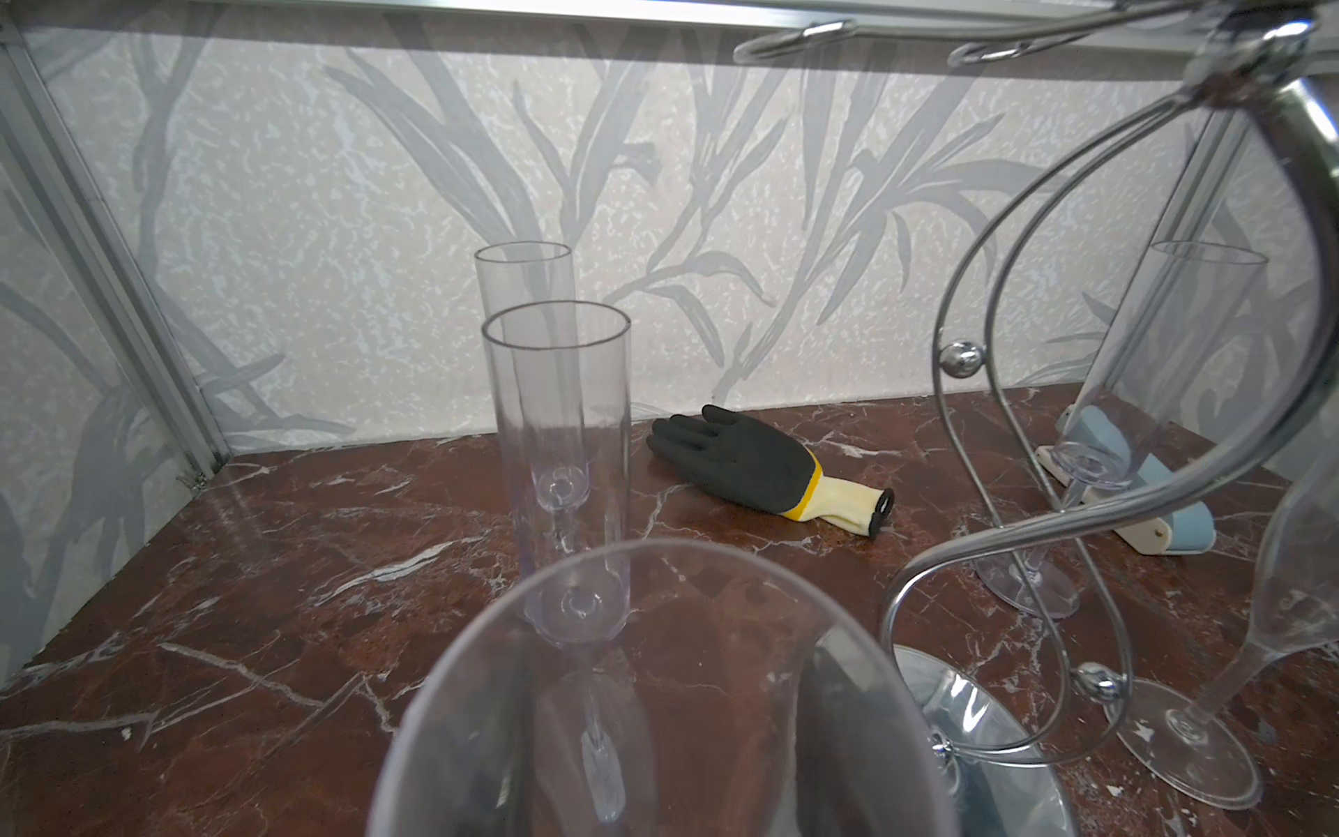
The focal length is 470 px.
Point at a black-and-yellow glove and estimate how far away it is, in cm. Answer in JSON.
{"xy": [732, 455], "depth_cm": 46.5}
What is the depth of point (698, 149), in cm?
49.3
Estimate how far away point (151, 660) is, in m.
0.315
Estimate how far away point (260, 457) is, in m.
0.504
